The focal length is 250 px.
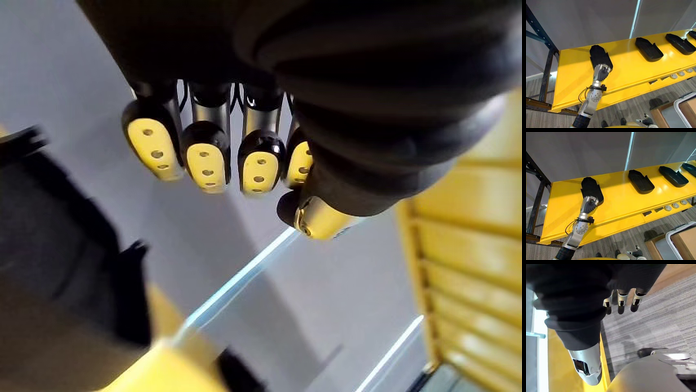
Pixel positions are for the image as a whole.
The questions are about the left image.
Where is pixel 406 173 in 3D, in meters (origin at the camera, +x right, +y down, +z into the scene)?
(0.037, -0.008, 0.065)

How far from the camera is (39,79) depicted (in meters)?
0.505

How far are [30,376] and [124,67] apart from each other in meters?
0.158

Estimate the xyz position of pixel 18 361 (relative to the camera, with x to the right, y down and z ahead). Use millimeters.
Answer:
(-122, 77, 118)

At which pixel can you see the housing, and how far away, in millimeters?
(57, 246), 128 millimeters

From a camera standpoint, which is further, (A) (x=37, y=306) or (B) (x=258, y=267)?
(B) (x=258, y=267)

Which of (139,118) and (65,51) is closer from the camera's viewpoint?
(139,118)

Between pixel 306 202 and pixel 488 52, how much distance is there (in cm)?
7.2

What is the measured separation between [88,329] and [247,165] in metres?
0.125

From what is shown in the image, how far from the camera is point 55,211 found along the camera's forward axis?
0.129 metres

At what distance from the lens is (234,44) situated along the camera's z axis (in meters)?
0.060

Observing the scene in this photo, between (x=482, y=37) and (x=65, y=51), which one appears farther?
(x=65, y=51)

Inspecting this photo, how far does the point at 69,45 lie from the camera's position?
20.50 inches

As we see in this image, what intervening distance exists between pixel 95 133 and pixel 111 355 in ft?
1.930

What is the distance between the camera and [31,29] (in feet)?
1.576

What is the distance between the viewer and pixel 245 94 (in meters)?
0.115

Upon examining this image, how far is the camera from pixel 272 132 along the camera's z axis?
117 millimetres

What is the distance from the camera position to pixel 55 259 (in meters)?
0.126
